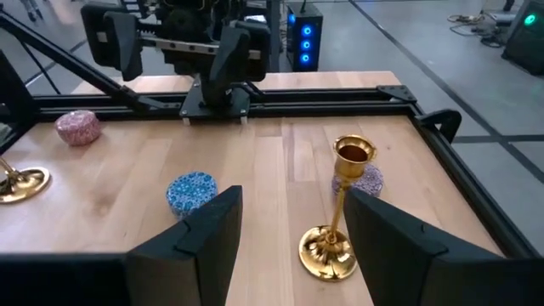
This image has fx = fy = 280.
To slide the mauve-grey patterned candle seen at (x=369, y=184) away from the centre of the photo, which side of it should I push, left or right? Return JSON.
=> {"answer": "left"}
Is the mauve-grey patterned candle seen at (x=369, y=184) farther from the left or right edge of the photo? Return JSON.
=> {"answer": "left"}
